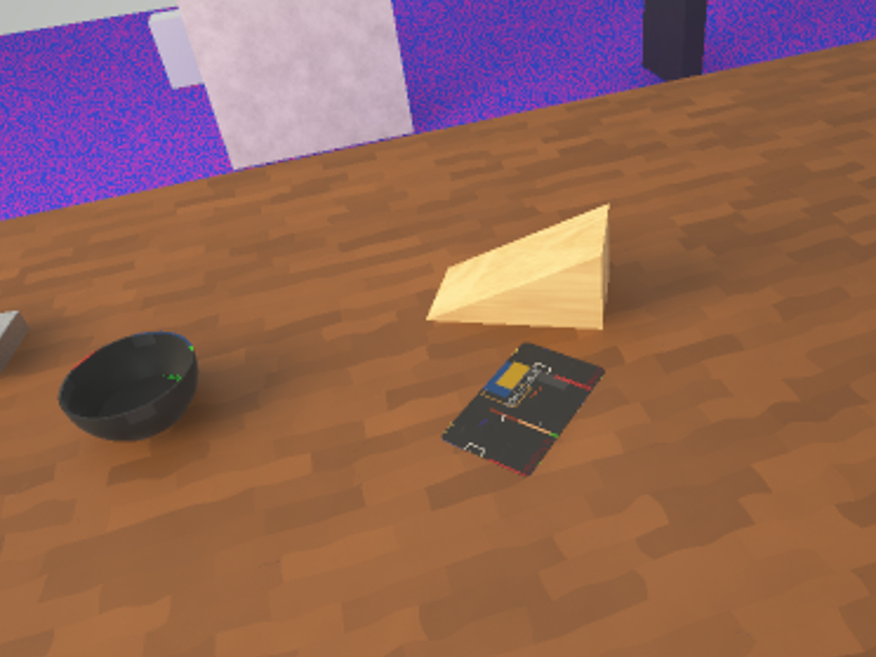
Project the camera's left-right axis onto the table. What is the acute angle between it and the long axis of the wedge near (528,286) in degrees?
15
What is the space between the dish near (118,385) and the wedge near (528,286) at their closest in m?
0.136
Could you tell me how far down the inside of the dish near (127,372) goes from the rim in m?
0.025
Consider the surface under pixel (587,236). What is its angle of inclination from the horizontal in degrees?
26
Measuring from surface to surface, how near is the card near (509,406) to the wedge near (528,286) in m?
0.017
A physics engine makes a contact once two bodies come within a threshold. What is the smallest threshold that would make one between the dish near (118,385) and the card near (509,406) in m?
0.142
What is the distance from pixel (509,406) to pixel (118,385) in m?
0.232
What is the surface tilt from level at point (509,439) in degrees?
0
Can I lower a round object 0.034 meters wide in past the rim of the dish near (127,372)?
Yes.
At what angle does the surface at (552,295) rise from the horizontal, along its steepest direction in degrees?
90
